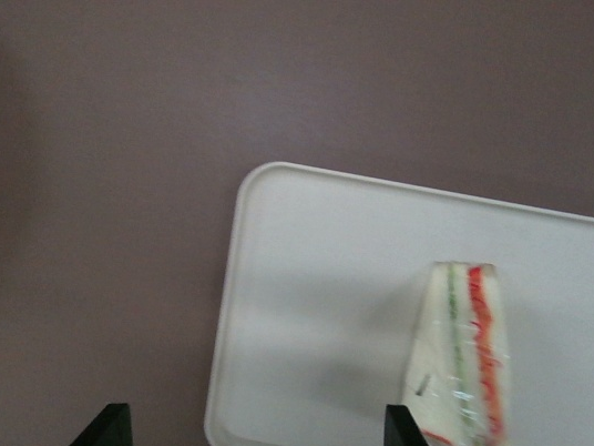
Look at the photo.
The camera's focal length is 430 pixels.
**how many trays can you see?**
just one

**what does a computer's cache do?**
it keeps often-used data close at hand so the computer can get to it faster.

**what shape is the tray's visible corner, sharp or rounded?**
the corner of the tray is rounded.

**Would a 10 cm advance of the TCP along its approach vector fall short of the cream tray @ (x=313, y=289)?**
yep

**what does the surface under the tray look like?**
it's a plain, smooth-looking brownish surface.

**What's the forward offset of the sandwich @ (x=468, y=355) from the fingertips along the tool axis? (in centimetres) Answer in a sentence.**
The sandwich @ (x=468, y=355) is 15.7 cm ahead.

